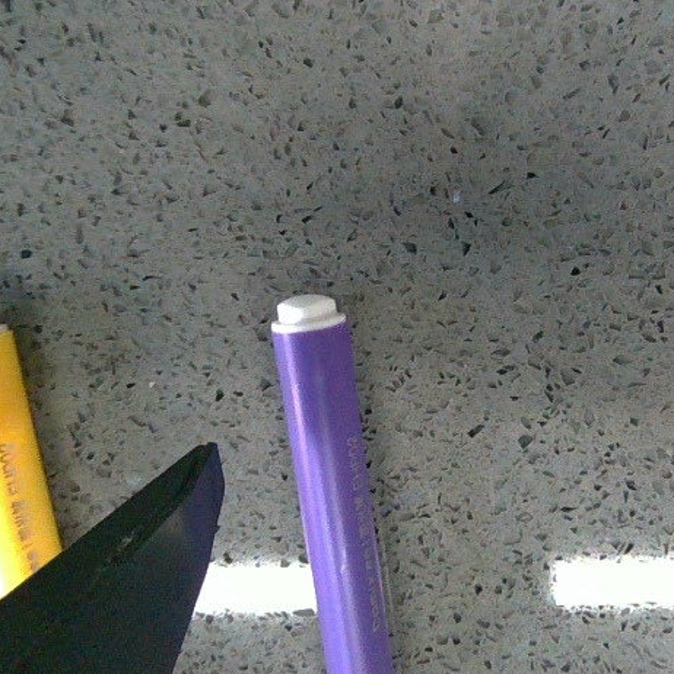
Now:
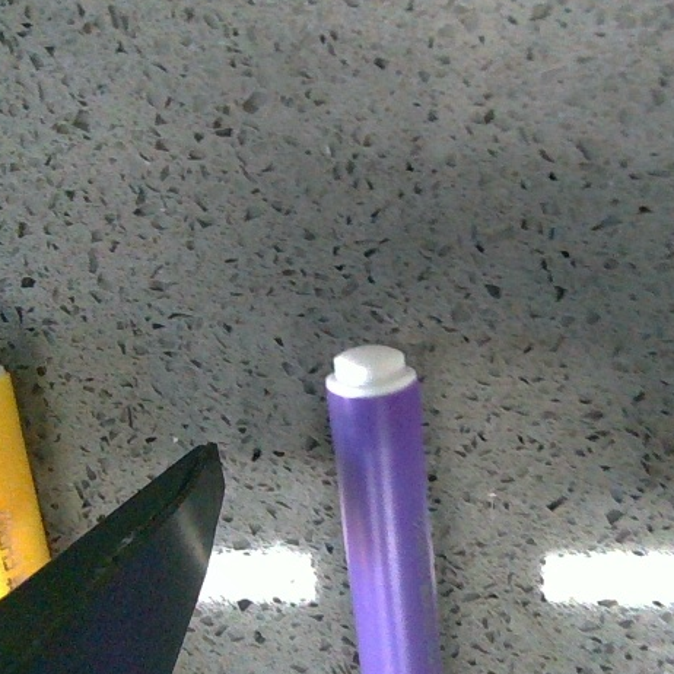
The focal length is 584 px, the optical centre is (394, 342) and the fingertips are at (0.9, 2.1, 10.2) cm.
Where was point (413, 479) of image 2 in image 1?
[346, 402]
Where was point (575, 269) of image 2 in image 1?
[477, 227]
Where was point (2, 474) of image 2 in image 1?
[5, 416]
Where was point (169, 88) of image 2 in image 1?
[138, 88]
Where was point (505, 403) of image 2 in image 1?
[426, 343]
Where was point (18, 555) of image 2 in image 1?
[21, 482]
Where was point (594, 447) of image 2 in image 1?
[504, 380]
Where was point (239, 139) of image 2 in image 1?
[197, 128]
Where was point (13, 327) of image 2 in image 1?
[14, 292]
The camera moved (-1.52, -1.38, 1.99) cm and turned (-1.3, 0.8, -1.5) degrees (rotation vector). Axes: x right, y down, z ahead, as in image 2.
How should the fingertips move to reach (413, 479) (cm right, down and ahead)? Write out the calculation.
Same point in image 1: (346, 402)
Lens distortion: small
Corrected for the turn = (346, 402) rotated by (1.3, -0.8, 1.5) degrees = (337, 387)
Disparity in y = 387 - 479 = -92 px
Pixels from centre = 387 - 342 = 45 px
Depth = (focal length × move down - pixels from centre × move ahead) / disparity = (584 × (-1.38) - 45 × 1.99) / (-92) = (-805.92 - 89.55) / (-92) = -895.47 / (-92) = 9.7 cm
Right of the camera = (x - centre x) × depth / focal length = (413 - 394) × 9.7 / 584 = 0.3 cm
Down from the camera = (y - centre y) × depth / focal length = (479 - 342) × 9.7 / 584 = 2.3 cm
From the fingertips = (right, down, depth) - fingertips = (0.3, 2.3, 9.7) - (0.9, 2.1, 10.2) = (-0.6, 0.2, -0.5) cm
Between the fingers? yes
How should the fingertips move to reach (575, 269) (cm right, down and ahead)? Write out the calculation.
Same point in image 1: (477, 227)
Lens distortion: small
Corrected for the turn = (477, 227) rotated by (1.3, -0.8, 1.5) degrees = (472, 216)
Disparity in x = 472 - 575 = -103 px
Pixels from centre = 472 - 394 = 78 px
Depth = (focal length × move right - pixels from centre × move ahead) / disparity = (584 × (-1.52) - 78 × 1.99) / (-103) = (-887.68 - 155.22) / (-103) = -1042.9 / (-103) = 10.1 cm
Right of the camera = (x - centre x) × depth / focal length = (575 - 394) × 10.1 / 584 = 3.1 cm
Down from the camera = (y - centre y) × depth / focal length = (269 - 342) × 10.1 / 584 = -1.3 cm
From the fingertips = (right, down, depth) - fingertips = (3.1, -1.3, 10.1) - (0.9, 2.1, 10.2) = (2.2, -3.4, -0.1) cm
Between the fingers? no
